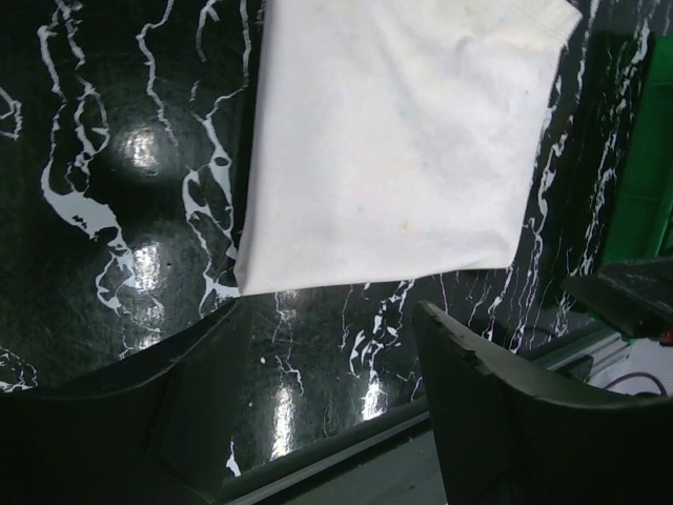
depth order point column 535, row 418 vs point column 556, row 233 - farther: Point column 556, row 233.
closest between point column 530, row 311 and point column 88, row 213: Point column 88, row 213.
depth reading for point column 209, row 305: 8.6 inches.
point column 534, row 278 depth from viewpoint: 17.3 inches.
